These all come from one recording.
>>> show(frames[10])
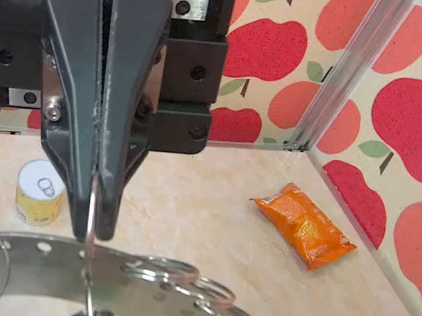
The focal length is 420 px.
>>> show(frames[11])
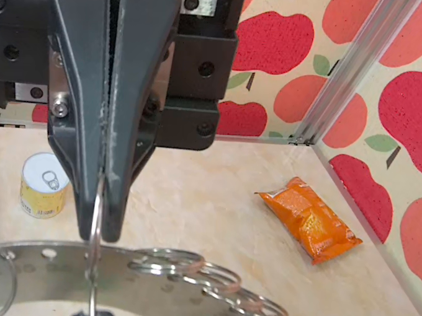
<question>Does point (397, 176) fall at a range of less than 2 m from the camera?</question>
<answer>yep</answer>
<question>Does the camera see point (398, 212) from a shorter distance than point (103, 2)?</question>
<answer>nope</answer>
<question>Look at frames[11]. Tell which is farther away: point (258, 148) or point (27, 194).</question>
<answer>point (258, 148)</answer>
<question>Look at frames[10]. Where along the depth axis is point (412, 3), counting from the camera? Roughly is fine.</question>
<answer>approximately 0.84 m</answer>
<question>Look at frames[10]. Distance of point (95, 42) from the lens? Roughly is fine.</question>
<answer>approximately 0.13 m</answer>
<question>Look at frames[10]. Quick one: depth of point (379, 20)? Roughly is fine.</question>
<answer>approximately 0.86 m</answer>
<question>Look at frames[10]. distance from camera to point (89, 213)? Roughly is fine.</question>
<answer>approximately 0.10 m</answer>
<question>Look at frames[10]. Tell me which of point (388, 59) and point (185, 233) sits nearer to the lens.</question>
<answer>point (185, 233)</answer>
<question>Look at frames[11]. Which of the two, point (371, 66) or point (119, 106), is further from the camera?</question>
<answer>point (371, 66)</answer>
